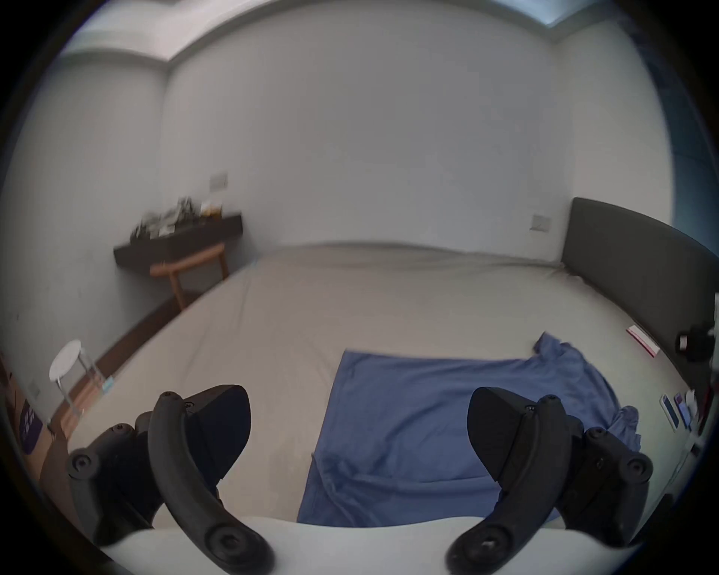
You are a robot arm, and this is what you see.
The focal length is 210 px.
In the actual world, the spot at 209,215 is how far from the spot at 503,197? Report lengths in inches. 70.7 in
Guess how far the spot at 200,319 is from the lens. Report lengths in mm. 568 mm
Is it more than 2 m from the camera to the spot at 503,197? no
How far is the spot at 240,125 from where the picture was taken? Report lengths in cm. 97.4 cm
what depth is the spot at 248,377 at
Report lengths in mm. 387 mm
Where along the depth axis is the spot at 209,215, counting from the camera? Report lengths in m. 1.058 m
